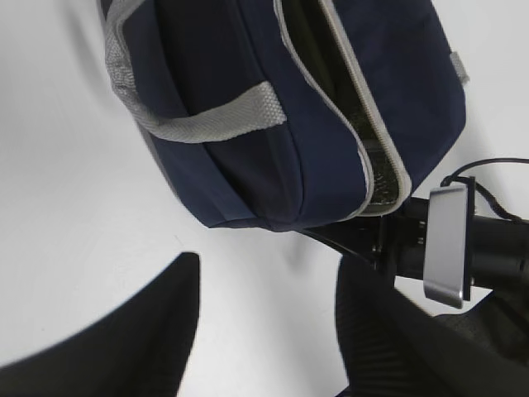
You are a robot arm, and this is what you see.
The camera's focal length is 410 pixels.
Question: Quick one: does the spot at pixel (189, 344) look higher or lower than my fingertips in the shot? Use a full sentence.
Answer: The spot at pixel (189, 344) is lower in the shot.

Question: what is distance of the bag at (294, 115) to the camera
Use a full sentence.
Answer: Measured from the camera, the bag at (294, 115) is 6.8 in away.

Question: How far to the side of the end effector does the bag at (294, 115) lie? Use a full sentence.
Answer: The TCP must translate sideways to align with the bag at (294, 115), by 0.4 in to the right.

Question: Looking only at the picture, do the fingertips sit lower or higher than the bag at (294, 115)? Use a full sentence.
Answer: In the picture, the fingertips appear lower than the bag at (294, 115).

